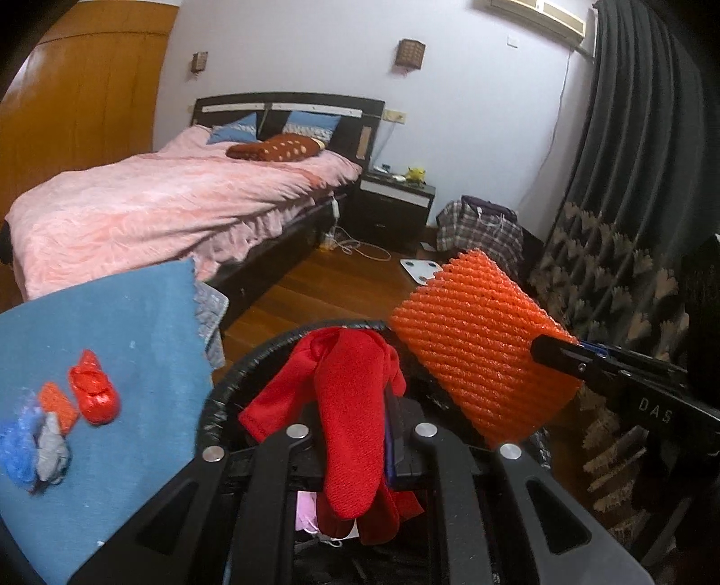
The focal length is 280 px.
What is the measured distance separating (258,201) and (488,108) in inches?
68.89

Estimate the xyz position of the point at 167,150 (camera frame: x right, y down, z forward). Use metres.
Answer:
(-1.614, -1.311, 1.613)

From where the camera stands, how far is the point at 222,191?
2.573ft

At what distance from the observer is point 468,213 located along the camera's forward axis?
1.669 m

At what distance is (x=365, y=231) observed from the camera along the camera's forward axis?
6.019 feet

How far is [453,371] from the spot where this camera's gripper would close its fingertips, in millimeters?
90

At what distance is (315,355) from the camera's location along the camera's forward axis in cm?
12.0

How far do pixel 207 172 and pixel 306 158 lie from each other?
2.468ft

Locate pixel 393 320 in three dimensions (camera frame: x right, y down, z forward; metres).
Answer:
(0.028, 0.011, 0.229)

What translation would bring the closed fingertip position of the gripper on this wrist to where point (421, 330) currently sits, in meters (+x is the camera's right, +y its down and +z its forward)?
(0.048, -0.016, 0.082)

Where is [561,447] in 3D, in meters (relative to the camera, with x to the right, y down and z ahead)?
(0.826, 0.578, 0.795)

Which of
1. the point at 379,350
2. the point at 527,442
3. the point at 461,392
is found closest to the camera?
the point at 379,350

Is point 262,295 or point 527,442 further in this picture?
point 262,295

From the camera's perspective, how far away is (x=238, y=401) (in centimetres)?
22.6

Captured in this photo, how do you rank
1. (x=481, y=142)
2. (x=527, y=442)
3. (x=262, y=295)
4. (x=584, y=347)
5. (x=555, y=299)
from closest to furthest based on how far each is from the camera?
(x=584, y=347)
(x=527, y=442)
(x=262, y=295)
(x=555, y=299)
(x=481, y=142)

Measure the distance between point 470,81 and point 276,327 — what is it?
2.079 m

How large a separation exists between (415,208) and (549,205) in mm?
1117

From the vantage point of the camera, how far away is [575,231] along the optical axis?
1275 millimetres

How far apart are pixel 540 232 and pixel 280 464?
2.314m

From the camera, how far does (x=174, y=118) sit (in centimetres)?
200.2

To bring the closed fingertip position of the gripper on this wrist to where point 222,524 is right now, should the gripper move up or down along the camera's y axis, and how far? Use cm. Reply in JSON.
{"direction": "down", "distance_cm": 2.1}

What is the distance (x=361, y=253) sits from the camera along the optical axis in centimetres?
173.3

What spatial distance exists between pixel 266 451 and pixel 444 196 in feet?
6.915

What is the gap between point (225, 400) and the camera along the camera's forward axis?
0.212 m

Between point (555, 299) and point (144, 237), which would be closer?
point (144, 237)

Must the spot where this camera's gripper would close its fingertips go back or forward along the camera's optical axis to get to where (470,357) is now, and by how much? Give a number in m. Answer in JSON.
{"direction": "forward", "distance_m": 0.053}

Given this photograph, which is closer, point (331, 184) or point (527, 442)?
point (527, 442)
